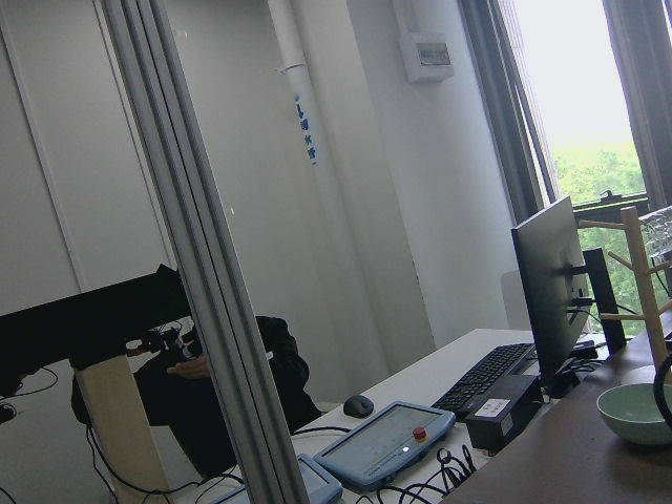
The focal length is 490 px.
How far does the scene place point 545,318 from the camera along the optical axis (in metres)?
0.999

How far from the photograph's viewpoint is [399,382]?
4.968 ft

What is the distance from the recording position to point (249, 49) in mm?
2810

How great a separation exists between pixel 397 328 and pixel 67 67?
6.823 feet

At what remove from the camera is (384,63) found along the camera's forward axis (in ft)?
8.278

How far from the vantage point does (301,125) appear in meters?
2.671

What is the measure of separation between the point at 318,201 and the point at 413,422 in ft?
5.697

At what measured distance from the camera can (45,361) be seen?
969mm

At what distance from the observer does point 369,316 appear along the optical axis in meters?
2.757

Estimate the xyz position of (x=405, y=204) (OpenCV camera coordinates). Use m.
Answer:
(0.355, -0.260, 2.501)

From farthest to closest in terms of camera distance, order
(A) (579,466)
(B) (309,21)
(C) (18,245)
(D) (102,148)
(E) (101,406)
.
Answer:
(B) (309,21), (D) (102,148), (C) (18,245), (E) (101,406), (A) (579,466)

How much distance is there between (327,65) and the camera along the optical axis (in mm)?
2579

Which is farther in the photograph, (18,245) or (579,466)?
(18,245)

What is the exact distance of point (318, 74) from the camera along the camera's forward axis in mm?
2634

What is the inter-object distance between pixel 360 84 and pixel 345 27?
0.289 metres

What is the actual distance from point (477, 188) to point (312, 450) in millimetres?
2083

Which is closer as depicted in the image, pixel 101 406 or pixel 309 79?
pixel 101 406

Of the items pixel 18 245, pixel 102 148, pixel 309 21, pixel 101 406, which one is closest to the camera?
pixel 101 406

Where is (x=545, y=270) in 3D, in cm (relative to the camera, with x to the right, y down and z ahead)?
(44.6, 3.3, 104.2)

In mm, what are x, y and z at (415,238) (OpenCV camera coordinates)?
(405, -82, 2515)

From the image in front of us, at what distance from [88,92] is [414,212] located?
169.6cm

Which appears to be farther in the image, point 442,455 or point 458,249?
point 458,249

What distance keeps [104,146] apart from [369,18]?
1.461 m
